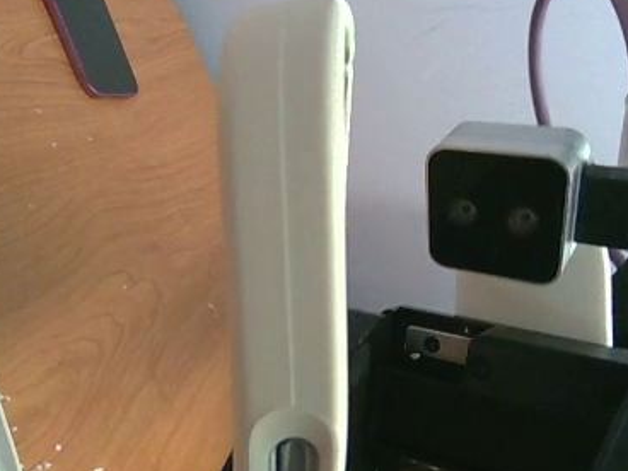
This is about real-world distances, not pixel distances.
how far apart the point at [379, 294] and the point at [434, 337]
Reply in plain English.
~23.0 inches
closest to cam between the point at [434, 287] and the point at [125, 422]? Reply in plain English.
Closer: the point at [125, 422]
Q: distance between the point at [553, 384] and the point at [65, 352]? Reply in plain English.
~10.9 inches
